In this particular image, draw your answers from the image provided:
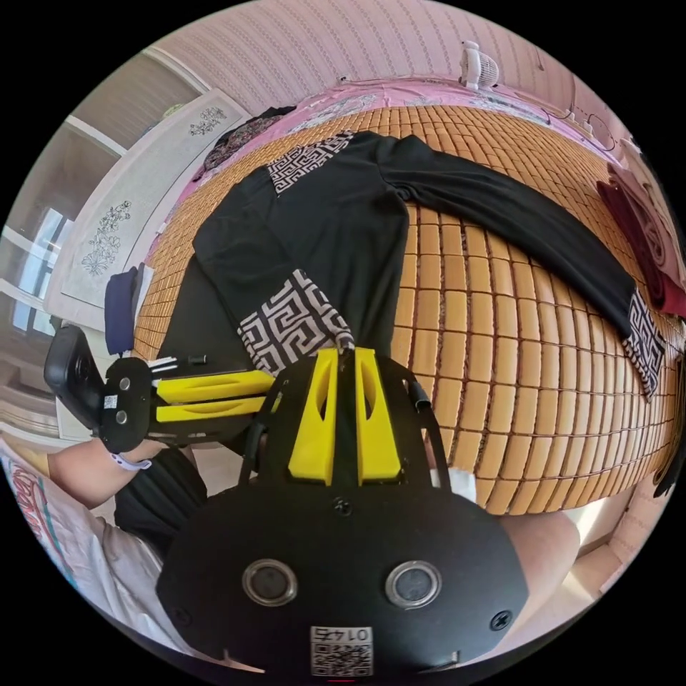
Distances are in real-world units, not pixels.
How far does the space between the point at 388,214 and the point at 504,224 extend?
0.448 ft

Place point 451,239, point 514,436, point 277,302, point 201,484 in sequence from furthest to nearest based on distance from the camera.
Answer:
point 201,484 > point 277,302 > point 451,239 > point 514,436

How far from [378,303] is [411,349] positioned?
0.05 m

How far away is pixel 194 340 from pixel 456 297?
0.37 m

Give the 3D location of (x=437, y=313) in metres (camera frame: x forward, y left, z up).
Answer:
(0.174, -0.087, 0.034)

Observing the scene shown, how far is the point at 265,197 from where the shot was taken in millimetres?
305

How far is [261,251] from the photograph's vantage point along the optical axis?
252 millimetres

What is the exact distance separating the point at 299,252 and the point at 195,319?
0.22m

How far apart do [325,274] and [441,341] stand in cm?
14.0

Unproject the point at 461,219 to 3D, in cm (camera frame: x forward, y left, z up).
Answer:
(17.9, -13.5, 15.0)

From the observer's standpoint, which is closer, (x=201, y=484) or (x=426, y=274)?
(x=426, y=274)

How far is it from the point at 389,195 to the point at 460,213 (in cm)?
9.1

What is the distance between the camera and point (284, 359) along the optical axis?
205 millimetres

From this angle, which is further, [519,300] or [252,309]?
[252,309]

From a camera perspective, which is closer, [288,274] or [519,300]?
[519,300]

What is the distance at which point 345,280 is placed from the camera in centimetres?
20.5

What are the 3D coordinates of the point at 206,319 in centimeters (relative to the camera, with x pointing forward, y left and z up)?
(27.5, 22.0, 5.0)

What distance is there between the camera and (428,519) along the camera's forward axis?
3.9 cm

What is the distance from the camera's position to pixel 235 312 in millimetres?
242

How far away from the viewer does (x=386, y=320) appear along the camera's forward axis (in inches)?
7.21

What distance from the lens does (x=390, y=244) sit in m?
0.20

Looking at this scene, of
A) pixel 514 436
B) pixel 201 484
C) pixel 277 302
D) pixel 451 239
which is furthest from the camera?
pixel 201 484

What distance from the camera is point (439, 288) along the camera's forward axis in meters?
0.18
